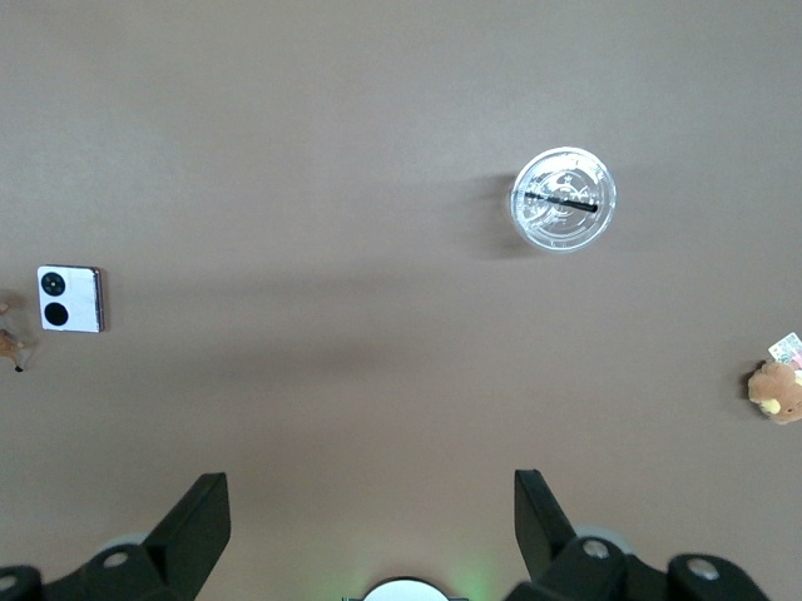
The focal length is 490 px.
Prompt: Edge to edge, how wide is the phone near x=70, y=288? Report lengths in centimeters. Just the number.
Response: 8.0

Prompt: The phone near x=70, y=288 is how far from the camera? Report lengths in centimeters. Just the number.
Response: 61.8

